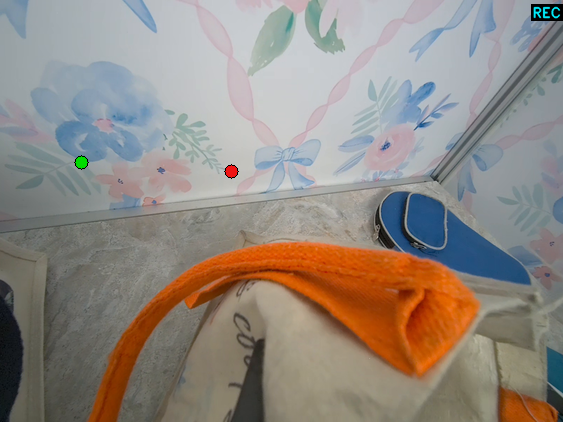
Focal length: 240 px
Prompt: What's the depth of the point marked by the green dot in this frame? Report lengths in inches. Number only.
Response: 13

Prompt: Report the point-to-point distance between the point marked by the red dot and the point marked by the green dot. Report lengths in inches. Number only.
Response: 9

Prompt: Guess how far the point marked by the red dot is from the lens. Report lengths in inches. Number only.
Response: 18

